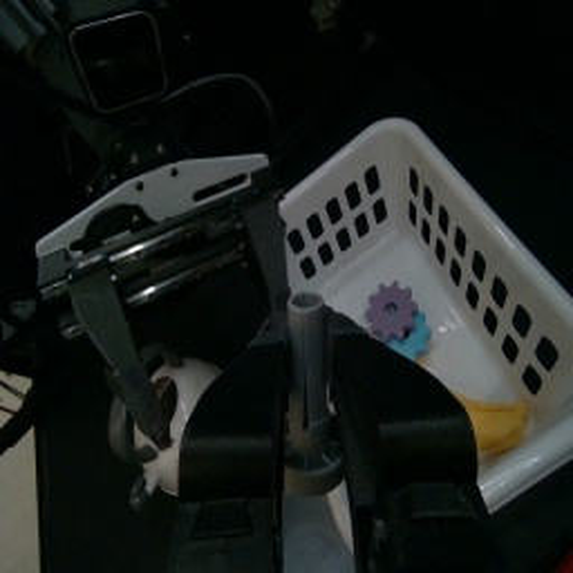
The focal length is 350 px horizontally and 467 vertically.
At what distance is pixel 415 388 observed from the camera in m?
0.083

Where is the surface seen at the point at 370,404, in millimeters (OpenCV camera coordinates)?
(19, 20, 80)

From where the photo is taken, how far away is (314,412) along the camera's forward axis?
0.117 metres

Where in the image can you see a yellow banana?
(493, 428)

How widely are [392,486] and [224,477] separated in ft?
0.113

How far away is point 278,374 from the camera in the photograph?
0.305 ft

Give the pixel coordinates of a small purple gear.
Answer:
(397, 312)

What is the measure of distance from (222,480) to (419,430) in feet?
0.135

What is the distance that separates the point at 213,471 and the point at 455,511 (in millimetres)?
48

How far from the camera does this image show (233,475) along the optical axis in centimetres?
7.1

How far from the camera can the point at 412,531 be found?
0.066 m

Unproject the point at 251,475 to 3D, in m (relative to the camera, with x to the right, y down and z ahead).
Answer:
(-0.007, 0.029, 0.071)

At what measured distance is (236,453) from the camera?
0.234ft

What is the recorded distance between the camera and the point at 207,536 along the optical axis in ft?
0.221

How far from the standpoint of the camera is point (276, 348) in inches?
4.20
